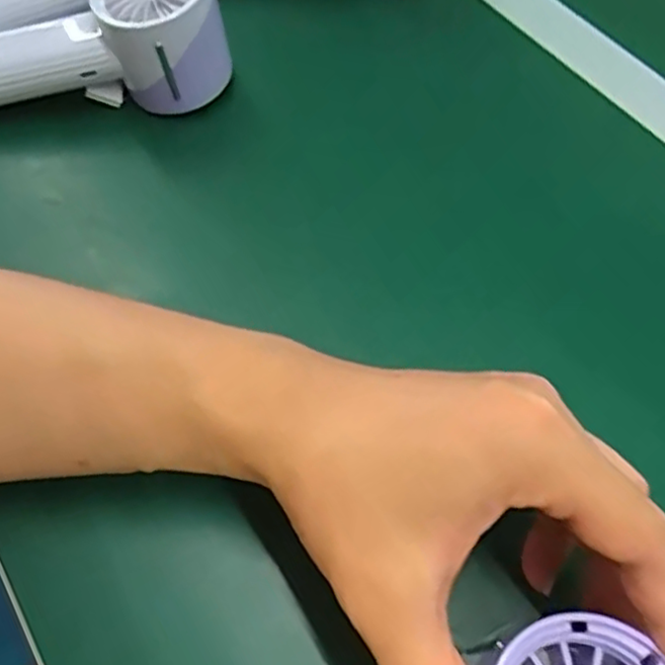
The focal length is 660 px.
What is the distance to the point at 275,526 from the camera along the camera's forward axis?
25.6cm

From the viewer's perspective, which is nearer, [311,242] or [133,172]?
[133,172]

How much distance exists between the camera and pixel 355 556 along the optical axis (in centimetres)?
19.5

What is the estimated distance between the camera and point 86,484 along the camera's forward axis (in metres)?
0.248

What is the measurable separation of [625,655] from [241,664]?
0.133 metres

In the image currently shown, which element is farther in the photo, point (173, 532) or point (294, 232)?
point (294, 232)

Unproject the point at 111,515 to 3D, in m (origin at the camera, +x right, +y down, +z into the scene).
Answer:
(-0.087, 0.072, 0.252)

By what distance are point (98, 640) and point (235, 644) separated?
5.3 cm

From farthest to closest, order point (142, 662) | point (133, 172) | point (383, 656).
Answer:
point (133, 172), point (142, 662), point (383, 656)

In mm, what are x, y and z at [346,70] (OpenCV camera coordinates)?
(8, -168, 423)

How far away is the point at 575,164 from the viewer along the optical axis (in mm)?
458

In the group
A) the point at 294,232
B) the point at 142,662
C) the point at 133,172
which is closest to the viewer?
the point at 142,662

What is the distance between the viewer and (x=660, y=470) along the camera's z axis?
448mm

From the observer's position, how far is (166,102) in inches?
14.00

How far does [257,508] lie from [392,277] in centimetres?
24.2

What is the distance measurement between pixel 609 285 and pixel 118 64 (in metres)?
0.349

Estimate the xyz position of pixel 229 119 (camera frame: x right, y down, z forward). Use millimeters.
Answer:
(-61, -125, 384)

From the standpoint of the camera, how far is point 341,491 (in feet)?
0.648

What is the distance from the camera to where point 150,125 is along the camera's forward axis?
374 mm

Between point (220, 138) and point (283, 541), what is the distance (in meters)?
0.241

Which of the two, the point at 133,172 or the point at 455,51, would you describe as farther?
the point at 455,51

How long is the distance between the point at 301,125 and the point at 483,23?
5.77 inches

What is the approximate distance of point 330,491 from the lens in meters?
0.199
